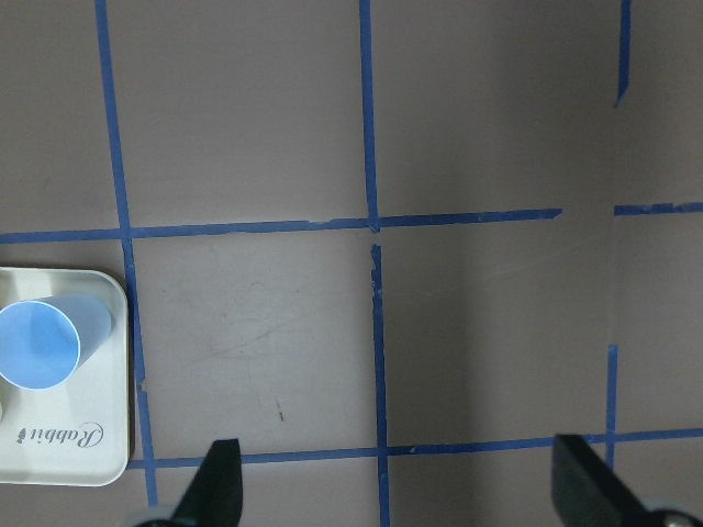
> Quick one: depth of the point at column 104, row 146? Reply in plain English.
Looks like 0.478 m.
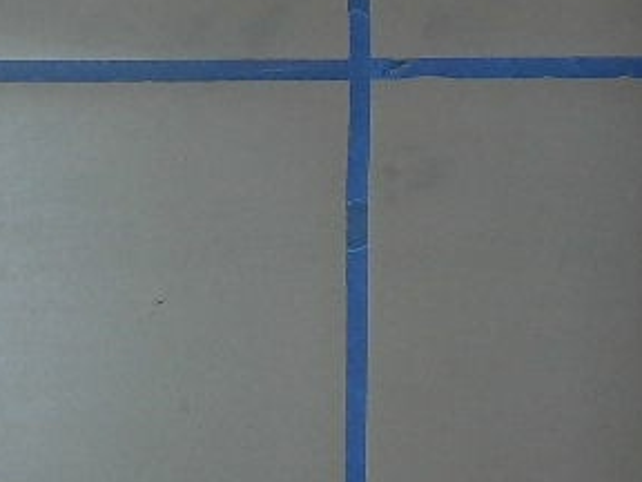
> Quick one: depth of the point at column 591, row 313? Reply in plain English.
Looks like 0.503 m.
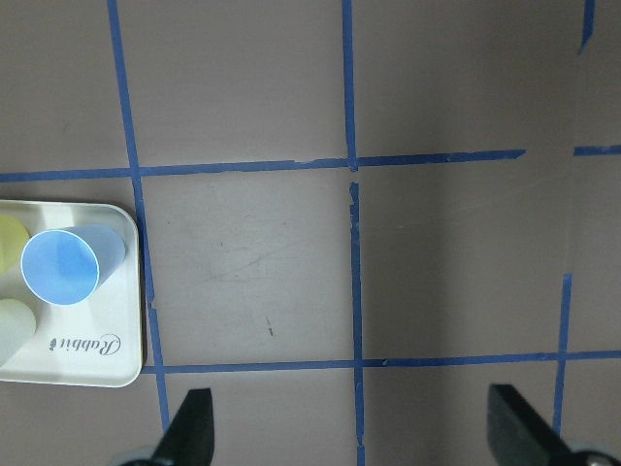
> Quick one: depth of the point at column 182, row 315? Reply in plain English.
Looks like 0.531 m.
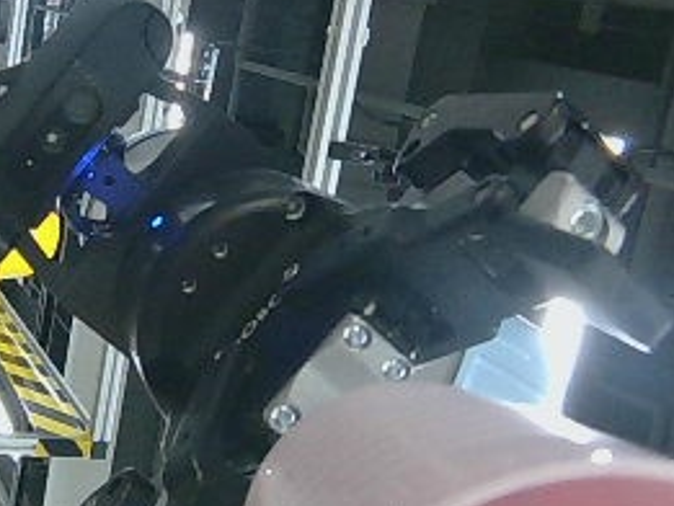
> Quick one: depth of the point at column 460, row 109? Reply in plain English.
Looks like 0.291 m.
